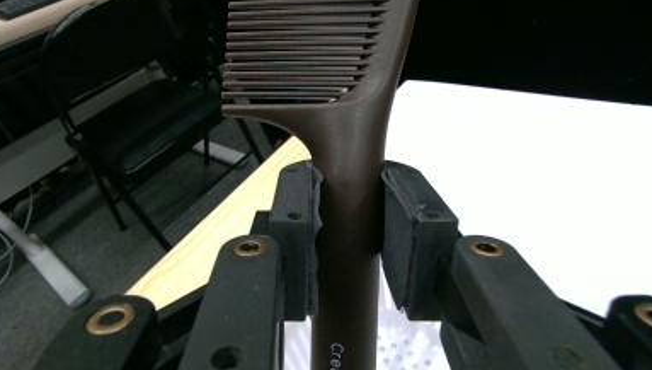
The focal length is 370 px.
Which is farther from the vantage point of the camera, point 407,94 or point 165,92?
point 165,92

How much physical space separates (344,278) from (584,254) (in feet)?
0.83

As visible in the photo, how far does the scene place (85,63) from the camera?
0.81m

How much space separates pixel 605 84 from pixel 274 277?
1.969ft

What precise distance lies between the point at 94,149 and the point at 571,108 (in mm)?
1096

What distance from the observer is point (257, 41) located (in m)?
0.10

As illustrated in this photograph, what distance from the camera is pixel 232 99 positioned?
0.10 m

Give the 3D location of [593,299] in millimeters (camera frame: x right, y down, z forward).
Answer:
(178, 76, 244)

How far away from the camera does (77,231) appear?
1.48m

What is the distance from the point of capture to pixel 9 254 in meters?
1.42

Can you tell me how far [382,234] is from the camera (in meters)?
0.10

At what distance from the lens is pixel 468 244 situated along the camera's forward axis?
7.5 centimetres

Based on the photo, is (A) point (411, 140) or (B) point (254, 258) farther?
(A) point (411, 140)

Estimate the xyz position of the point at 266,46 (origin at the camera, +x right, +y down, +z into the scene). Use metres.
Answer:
(-0.016, -0.037, 0.099)

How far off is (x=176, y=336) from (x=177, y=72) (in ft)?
5.60

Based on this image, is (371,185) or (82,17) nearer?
(371,185)

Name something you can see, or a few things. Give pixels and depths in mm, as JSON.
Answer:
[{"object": "dark brown plastic comb", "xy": [348, 159], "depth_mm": 97}]

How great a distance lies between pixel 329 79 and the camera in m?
0.10
